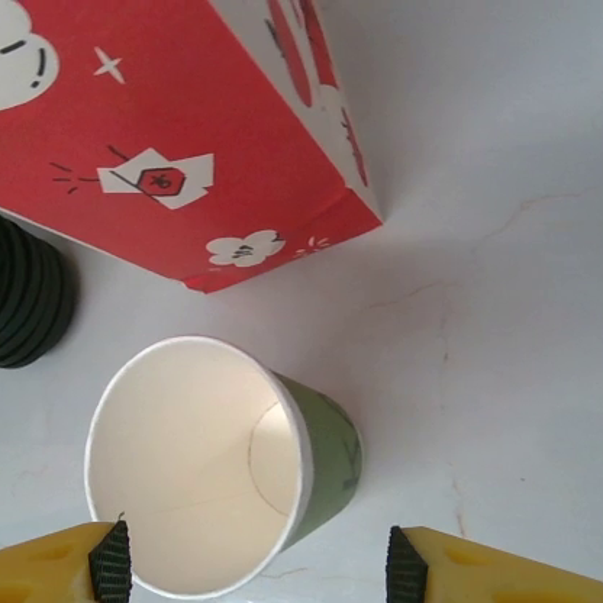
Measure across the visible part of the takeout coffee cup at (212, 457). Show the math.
Actual size: about 8.5 cm
Edges: (135, 356), (282, 550)
Size in the image = sqrt((282 - 135)^2 + (550 - 356)^2) = 243 px
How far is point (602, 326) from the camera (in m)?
0.233
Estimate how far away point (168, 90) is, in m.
0.158
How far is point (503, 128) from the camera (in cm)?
26.2
